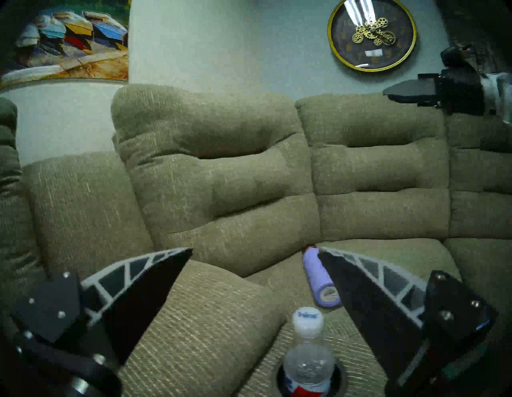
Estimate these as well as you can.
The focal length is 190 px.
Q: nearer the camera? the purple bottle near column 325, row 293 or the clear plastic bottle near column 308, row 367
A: The closer one is the clear plastic bottle.
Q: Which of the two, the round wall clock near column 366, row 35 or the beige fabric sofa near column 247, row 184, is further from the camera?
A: the round wall clock
